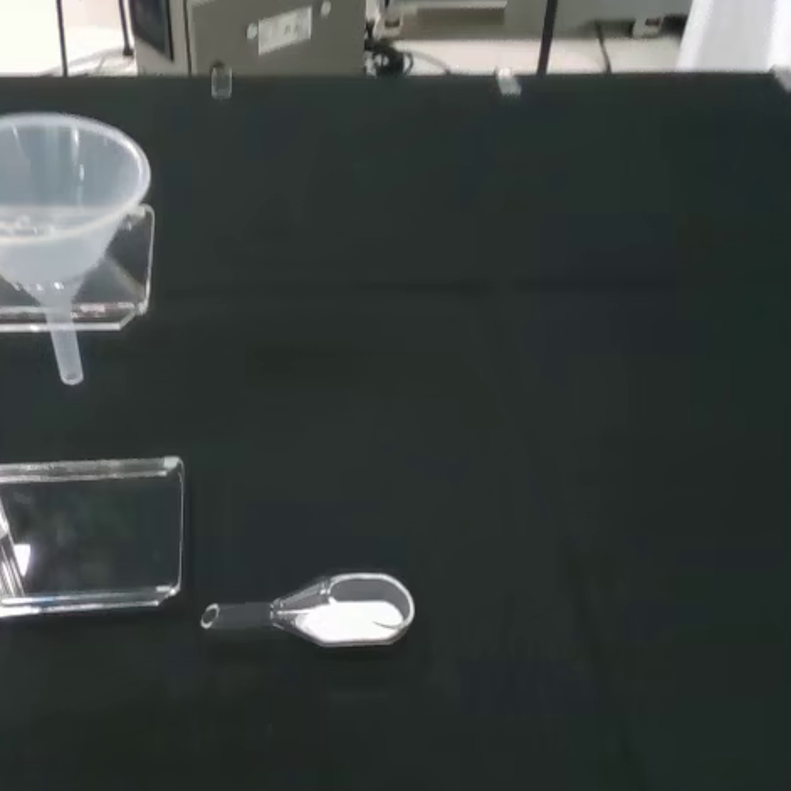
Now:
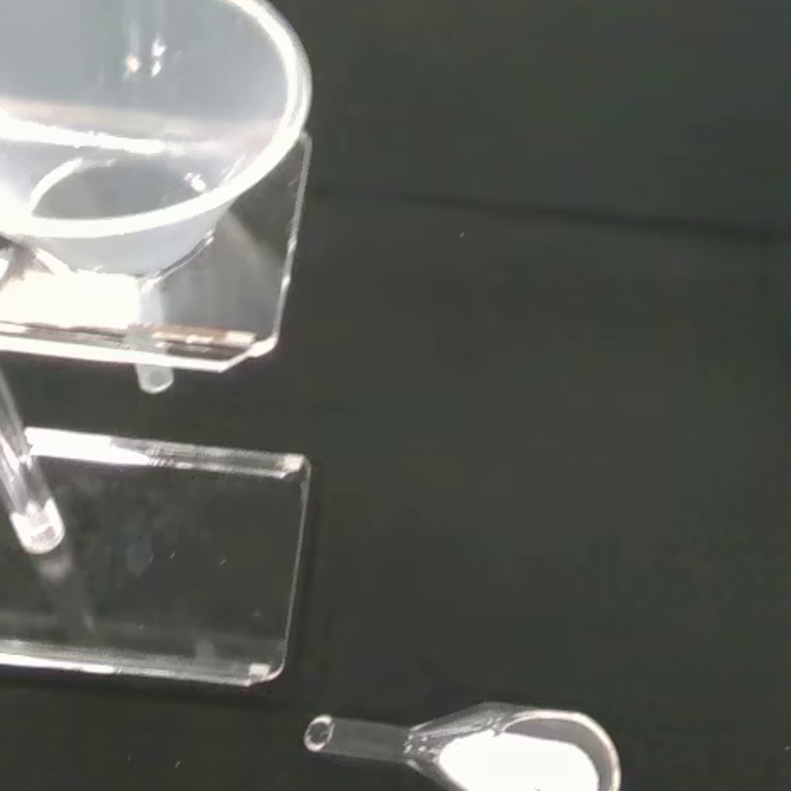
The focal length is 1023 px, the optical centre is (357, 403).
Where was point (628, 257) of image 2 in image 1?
[395, 310]
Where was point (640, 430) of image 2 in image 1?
[413, 415]
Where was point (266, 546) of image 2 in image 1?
[157, 519]
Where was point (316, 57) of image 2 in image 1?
[153, 206]
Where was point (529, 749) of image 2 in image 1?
[354, 607]
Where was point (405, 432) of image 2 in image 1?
[249, 436]
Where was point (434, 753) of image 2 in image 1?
[289, 614]
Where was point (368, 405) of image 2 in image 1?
[221, 423]
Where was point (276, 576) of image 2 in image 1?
[167, 536]
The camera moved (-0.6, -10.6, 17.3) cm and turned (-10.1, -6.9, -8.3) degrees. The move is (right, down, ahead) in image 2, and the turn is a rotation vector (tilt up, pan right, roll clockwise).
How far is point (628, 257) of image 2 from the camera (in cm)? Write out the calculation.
Same point in image 1: (395, 310)
Lens distortion: small
Corrected for the turn = (395, 310) rotated by (10.1, 6.9, 8.3) degrees = (550, 137)
Disparity in y = 137 - 257 = -120 px
Pixels from centre = 137 - 403 = -266 px
Depth = (focal length * move down - pixels from centre * move ahead) / disparity = (1023 * (-10.6) - (-266) * 17.3) / (-120) = (-10843.8 - (-4601.8)) / (-120) = -6242 / (-120) = 52.0 cm
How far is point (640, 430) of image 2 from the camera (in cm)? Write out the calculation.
Same point in image 1: (413, 415)
Lens distortion: small
Corrected for the turn = (413, 415) rotated by (10.1, 6.9, 8.3) degrees = (550, 250)
Disparity in y = 250 - 430 = -180 px
Pixels from centre = 250 - 403 = -153 px
Depth = (focal length * move down - pixels from centre * move ahead) / disparity = (1023 * (-10.6) - (-153) * 17.3) / (-180) = (-10843.8 - (-2646.9)) / (-180) = -8196.9 / (-180) = 45.5 cm
